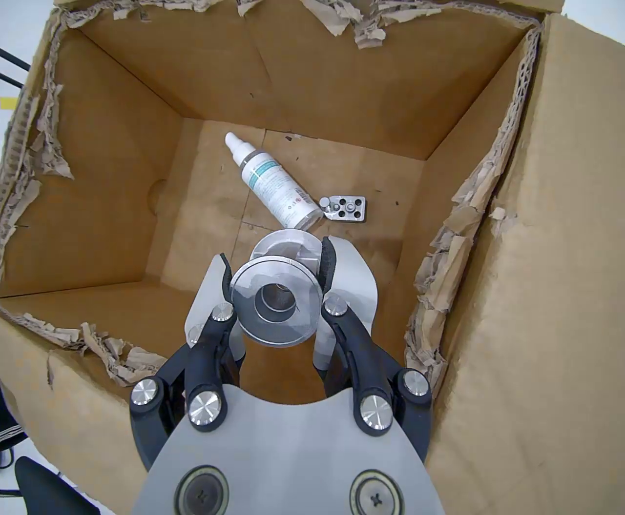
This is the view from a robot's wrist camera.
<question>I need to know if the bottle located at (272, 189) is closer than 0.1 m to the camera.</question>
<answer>No</answer>
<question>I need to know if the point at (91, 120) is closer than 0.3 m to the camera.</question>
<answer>Yes</answer>
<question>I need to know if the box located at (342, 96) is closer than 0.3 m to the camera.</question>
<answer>Yes</answer>
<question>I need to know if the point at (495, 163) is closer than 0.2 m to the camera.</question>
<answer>Yes</answer>
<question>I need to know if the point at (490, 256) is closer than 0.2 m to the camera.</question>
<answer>Yes</answer>
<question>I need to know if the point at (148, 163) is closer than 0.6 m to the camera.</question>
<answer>Yes</answer>
